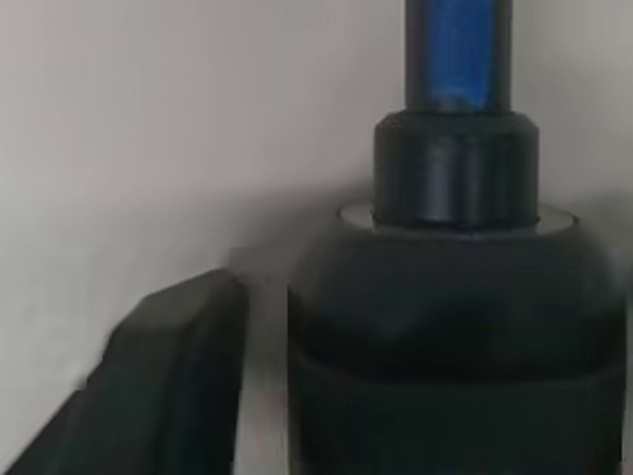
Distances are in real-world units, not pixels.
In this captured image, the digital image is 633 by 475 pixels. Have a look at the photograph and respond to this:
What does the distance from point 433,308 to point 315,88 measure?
0.03m

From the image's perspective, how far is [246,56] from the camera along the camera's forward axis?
0.10 meters

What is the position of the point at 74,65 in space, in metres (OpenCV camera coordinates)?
(-0.028, -0.020, 0.105)

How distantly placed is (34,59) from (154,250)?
2.7 cm

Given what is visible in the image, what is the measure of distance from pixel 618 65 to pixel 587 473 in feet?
0.15

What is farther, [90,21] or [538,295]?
[90,21]

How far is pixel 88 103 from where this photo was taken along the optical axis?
10.6 cm

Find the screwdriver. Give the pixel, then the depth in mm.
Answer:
[455, 413], 81 mm

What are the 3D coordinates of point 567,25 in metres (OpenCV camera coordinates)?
(0.029, -0.024, 0.098)

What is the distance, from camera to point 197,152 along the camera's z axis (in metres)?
0.11

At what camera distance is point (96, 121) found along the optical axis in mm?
106

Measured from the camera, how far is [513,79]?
0.10 metres

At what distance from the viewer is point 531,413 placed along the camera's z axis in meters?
0.08

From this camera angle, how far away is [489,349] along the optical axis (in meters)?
0.08

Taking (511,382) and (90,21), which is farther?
(90,21)

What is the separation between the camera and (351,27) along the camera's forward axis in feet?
0.33

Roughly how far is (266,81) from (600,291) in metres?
0.04
